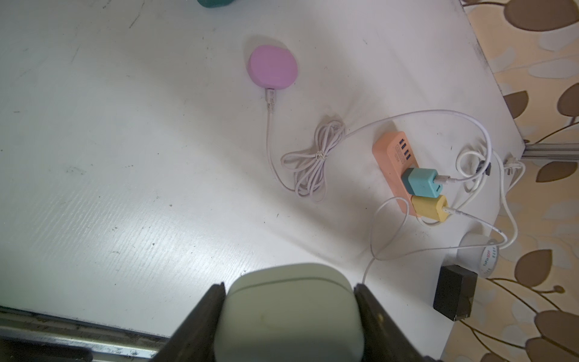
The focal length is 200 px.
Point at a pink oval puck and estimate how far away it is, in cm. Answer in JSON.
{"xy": [272, 64], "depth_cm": 23.5}
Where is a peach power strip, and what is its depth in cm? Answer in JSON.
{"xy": [393, 152], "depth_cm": 32.8}
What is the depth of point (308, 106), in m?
0.29
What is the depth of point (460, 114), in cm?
43.4
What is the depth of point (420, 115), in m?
0.39
